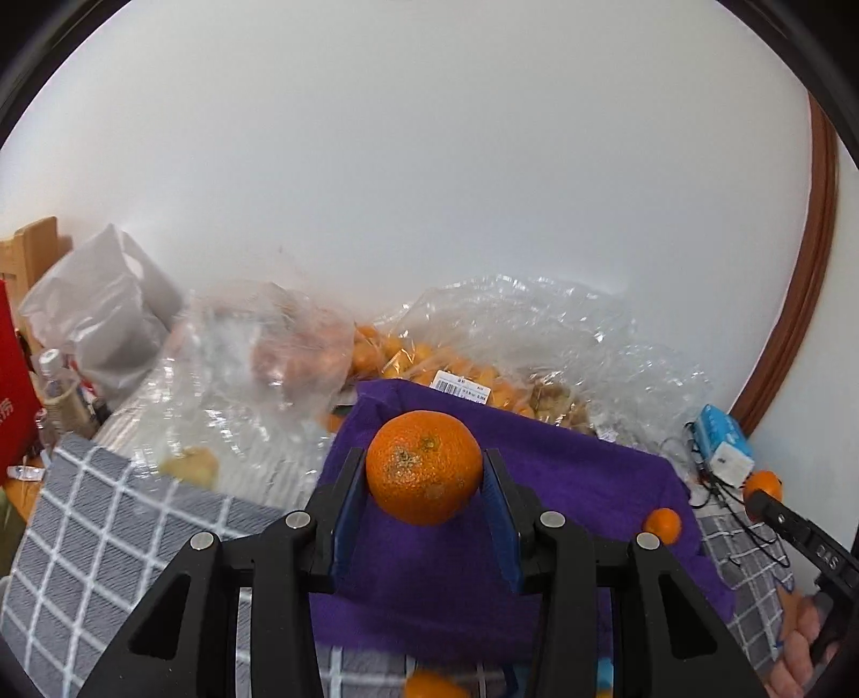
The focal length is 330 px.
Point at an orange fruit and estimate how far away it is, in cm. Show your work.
Pixel: (424, 459)
Edges: (372, 441), (474, 492)
Size in pixels = √((474 − 372)² + (492 − 441)²) = 114 px
Actual size ≈ 3.8 cm
Distance = focal length × actual size / size in pixels = 330 × 3.8 / 114 = 11.0 cm
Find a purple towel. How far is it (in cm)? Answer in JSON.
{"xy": [419, 592], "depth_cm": 17.1}
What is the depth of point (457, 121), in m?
0.285
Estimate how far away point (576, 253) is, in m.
0.358
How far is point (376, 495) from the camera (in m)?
0.103
